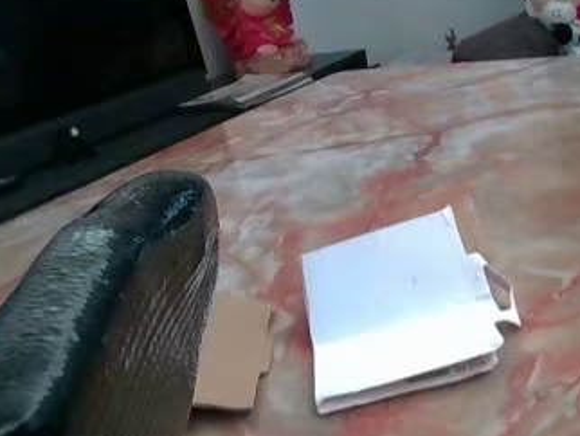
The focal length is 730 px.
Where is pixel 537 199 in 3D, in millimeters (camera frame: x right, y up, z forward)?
(171, 14, 489)

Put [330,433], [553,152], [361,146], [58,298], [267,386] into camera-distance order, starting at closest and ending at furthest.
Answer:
1. [58,298]
2. [330,433]
3. [267,386]
4. [553,152]
5. [361,146]

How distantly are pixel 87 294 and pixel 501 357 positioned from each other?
294 millimetres

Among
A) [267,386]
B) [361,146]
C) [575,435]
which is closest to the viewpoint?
[575,435]

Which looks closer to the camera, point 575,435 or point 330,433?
point 575,435

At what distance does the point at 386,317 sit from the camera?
36.0cm

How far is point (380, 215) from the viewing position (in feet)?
1.730

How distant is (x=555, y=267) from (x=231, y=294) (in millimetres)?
193

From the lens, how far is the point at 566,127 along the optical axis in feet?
2.028

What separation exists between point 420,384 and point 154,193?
0.842ft

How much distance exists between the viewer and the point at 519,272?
0.399 metres

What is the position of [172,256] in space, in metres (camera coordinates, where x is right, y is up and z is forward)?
(-0.013, -0.004, 0.081)

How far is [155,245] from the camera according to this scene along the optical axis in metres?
0.078

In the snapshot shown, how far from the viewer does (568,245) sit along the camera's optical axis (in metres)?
0.414

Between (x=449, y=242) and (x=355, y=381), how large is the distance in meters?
0.093

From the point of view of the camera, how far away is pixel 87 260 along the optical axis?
7.2cm

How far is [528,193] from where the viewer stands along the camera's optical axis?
503 millimetres

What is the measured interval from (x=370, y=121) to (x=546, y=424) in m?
0.531

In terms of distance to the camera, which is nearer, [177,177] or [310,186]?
[177,177]

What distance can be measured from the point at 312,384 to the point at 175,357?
279 mm

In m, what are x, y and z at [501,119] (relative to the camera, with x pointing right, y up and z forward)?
(0.201, 0.095, 0.679)

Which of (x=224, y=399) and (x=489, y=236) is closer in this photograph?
(x=224, y=399)

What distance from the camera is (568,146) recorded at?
0.569 metres
